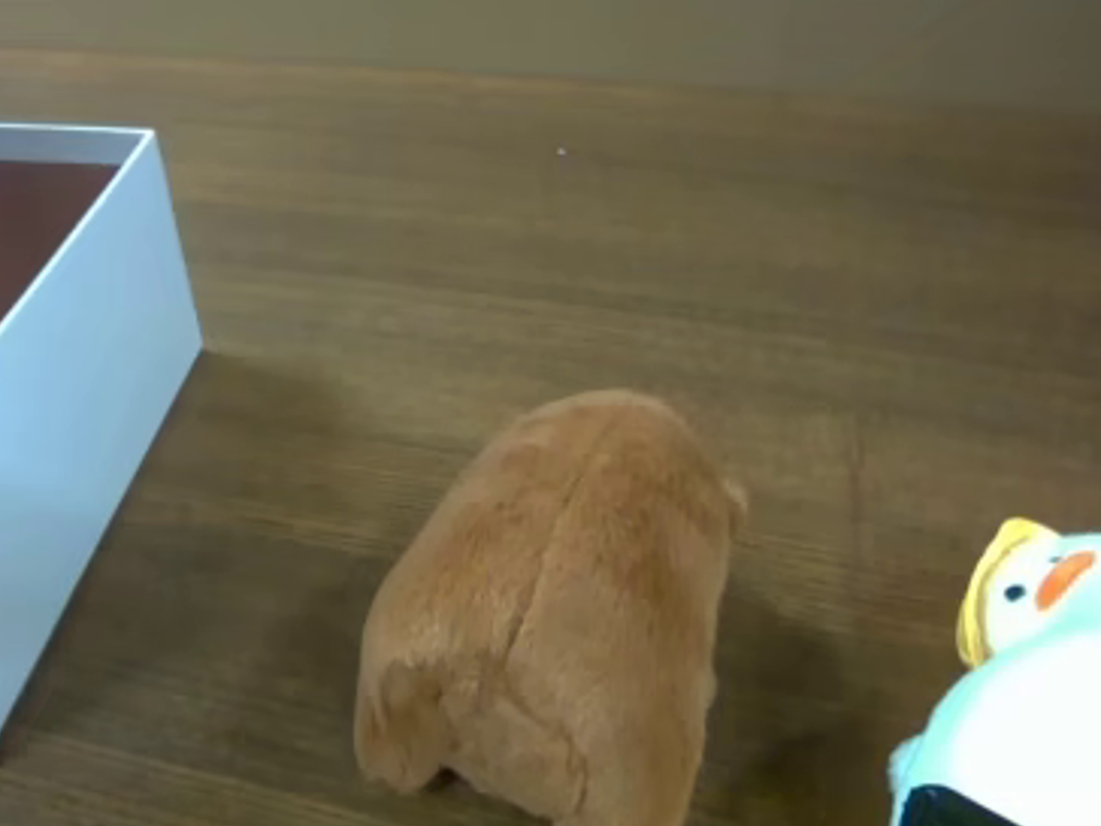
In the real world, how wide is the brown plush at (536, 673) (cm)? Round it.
7 centimetres
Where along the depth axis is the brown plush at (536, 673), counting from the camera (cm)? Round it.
20 centimetres
